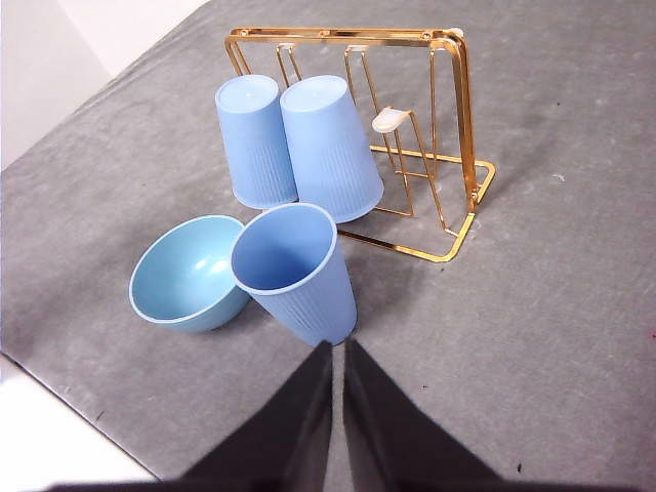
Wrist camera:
Can you tell me which is farther away, pixel (64, 220) or pixel (239, 115)?
Pixel (64, 220) is farther.
Pixel (517, 131) is how far from pixel (64, 220)?
approx 580 mm
Please report the distance between the lens and pixel (351, 189).
Its depth is about 399 mm.
Estimate how far from the lens pixel (44, 453) is.
Close to 404 mm.
In this picture, how far from the camera is pixel (540, 72)?
About 528 mm.
Need to know if pixel (517, 131) is further from the camera than pixel (399, 284).
Yes
